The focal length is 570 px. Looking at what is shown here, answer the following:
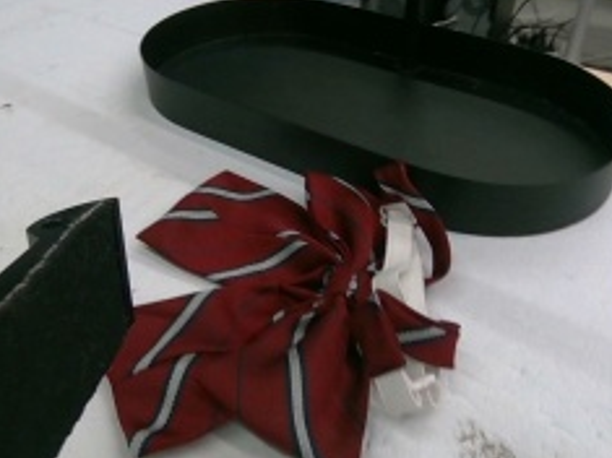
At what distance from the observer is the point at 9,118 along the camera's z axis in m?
0.338

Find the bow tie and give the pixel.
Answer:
[287, 310]

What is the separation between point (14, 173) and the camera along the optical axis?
0.294 meters

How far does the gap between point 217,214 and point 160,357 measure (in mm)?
79

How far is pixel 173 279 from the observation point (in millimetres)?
235

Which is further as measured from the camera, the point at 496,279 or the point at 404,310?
the point at 496,279

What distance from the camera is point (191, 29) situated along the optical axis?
1.317 ft

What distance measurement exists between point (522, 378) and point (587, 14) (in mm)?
1754

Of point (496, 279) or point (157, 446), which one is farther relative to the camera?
point (496, 279)

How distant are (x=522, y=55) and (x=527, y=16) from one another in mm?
2206

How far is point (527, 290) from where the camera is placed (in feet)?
0.755

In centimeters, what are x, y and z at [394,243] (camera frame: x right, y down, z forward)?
(3.6, 0.6, 22.6)

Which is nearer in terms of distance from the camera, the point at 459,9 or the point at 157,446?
the point at 157,446

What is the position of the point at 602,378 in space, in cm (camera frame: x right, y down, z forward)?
(10.4, 5.3, 19.8)

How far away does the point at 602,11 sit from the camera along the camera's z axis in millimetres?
2309

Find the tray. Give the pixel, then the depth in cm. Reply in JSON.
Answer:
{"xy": [381, 102], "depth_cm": 34.6}

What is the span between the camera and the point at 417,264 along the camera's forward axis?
219 millimetres

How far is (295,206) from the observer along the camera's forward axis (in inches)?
10.25

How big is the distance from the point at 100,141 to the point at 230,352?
17.7cm
